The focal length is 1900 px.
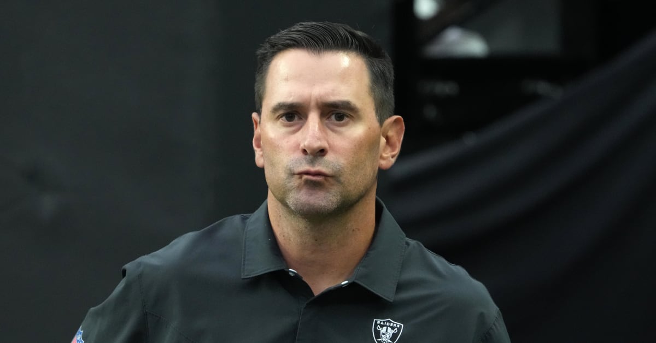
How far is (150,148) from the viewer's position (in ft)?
24.9

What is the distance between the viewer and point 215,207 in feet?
25.1

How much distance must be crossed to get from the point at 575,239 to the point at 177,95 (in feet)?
6.97

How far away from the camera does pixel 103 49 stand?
7.54 metres

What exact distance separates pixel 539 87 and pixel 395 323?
239 inches

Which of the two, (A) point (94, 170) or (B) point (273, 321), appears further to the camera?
(A) point (94, 170)

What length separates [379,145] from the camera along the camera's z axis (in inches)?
211

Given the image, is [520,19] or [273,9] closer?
[273,9]

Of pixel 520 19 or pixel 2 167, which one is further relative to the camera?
pixel 520 19

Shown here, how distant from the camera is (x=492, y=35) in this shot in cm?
1155

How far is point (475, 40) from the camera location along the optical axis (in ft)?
37.7

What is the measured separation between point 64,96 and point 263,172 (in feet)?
2.92

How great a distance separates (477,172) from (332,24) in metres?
3.55

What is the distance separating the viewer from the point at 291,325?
16.4 feet

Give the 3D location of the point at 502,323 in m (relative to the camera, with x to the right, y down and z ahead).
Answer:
(0.49, 0.42, 5.32)

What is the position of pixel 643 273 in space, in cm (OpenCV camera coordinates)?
(142, 46, 856)

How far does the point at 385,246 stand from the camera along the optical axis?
5.39 m

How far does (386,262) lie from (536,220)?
365cm

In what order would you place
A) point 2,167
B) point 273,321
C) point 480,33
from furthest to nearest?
point 480,33 → point 2,167 → point 273,321

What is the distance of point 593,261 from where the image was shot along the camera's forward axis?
28.3 ft

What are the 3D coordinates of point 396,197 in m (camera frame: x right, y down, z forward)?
(0.32, 0.12, 8.84)

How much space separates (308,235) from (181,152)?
97.1 inches

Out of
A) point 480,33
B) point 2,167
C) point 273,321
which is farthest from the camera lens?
point 480,33
